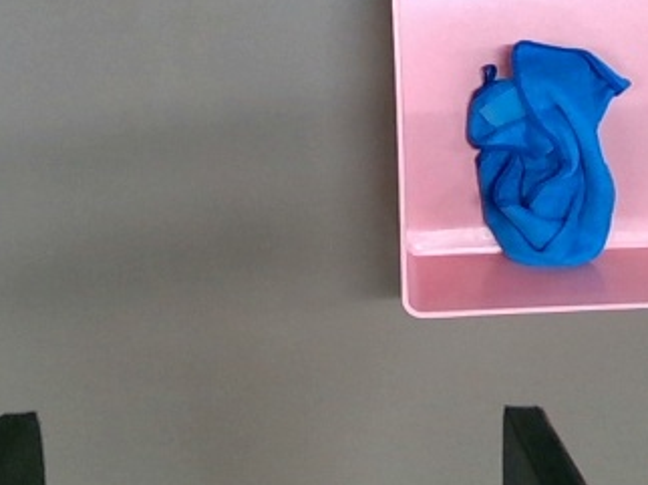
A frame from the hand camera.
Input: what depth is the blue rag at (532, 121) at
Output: 23.1 in, roughly.
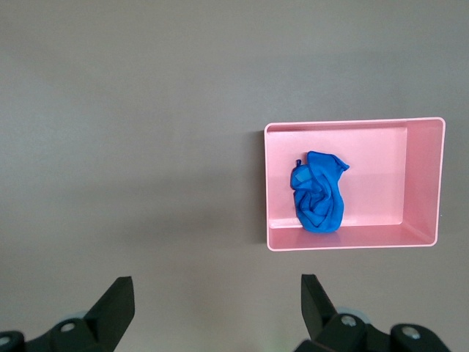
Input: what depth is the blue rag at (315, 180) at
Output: 23.3 in, roughly.
